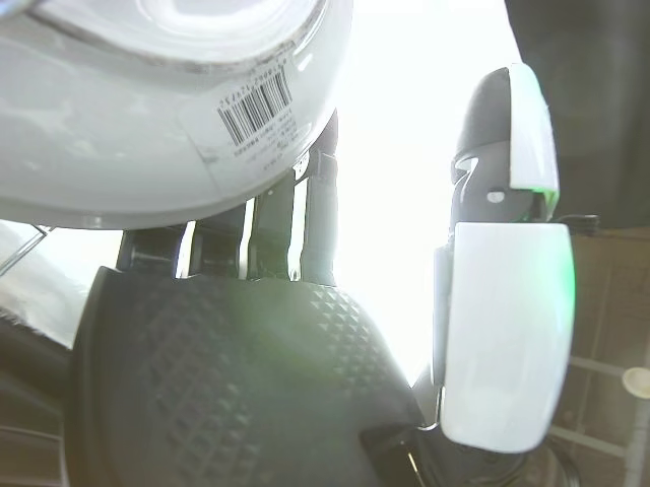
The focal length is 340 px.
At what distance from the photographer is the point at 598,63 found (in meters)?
0.541
